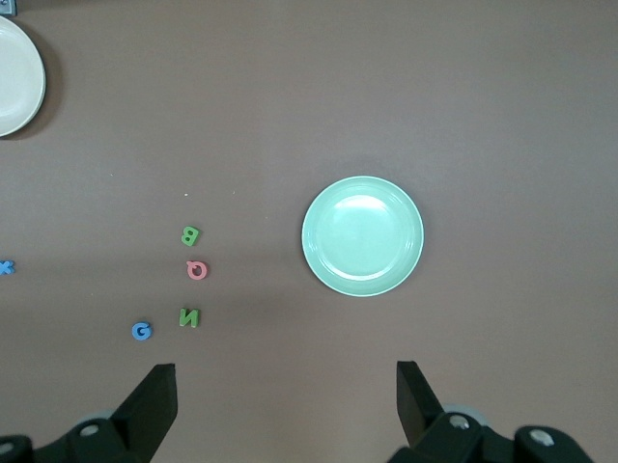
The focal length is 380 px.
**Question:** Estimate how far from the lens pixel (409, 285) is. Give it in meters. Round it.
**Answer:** Estimated at 0.64 m.

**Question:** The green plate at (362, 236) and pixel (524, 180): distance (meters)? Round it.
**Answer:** Somewhere around 0.29 m.

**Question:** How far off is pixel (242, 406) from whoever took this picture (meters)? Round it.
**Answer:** Depth: 0.66 m.

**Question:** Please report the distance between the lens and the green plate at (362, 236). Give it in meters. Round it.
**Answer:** Roughly 0.63 m from the viewpoint.

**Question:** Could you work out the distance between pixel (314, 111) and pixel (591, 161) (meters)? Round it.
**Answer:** Estimated: 0.47 m.

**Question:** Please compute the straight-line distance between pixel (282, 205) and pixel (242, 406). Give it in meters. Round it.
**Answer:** Close to 0.36 m.

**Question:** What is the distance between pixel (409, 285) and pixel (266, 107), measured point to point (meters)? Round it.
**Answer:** It's about 0.39 m.

